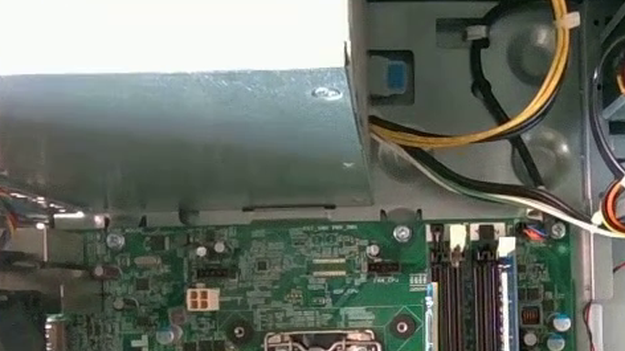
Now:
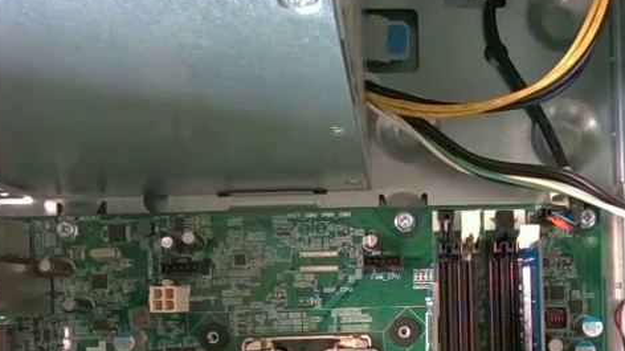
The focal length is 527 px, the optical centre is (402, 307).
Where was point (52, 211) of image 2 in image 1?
[100, 224]
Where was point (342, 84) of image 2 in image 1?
[353, 137]
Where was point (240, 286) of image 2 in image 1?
[262, 288]
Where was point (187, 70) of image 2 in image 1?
[239, 130]
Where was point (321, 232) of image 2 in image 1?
[331, 242]
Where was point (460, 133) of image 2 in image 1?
[450, 158]
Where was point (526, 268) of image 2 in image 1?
[504, 273]
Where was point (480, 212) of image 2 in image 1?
[466, 225]
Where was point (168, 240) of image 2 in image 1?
[203, 249]
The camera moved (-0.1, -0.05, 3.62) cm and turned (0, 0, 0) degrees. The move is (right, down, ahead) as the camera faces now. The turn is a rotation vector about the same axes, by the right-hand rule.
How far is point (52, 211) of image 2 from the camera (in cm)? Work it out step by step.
Same point in image 1: (100, 224)
Lens distortion: small
Corrected for the turn = (100, 224) rotated by (0, 0, 0) degrees = (100, 224)
Parallax in x = 100 − 52 = 48 px
Pixels from centre = 100 − 402 = -302 px
Depth = (focal length × move right − pixels from centre × move ahead) ÷ parallax = (527 × (-0.1) − (-302) × 3.62) ÷ 48 = (-52.7 − (-1093.24)) ÷ 48 = 1040.54 ÷ 48 = 21.7 cm
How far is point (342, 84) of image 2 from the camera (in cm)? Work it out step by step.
Same point in image 1: (353, 137)
Lens distortion: small
Corrected for the turn = (353, 137) rotated by (0, 0, 0) degrees = (353, 137)
Parallax in y = 137 − 84 = 53 px
Pixels from centre = 137 − 307 = -170 px
Depth = (focal length × move down − pixels from centre × move ahead) ÷ parallax = (527 × (-0.05) − (-170) × 3.62) ÷ 53 = (-26.35 − (-615.4)) ÷ 53 = 589.05 ÷ 53 = 11.1 cm
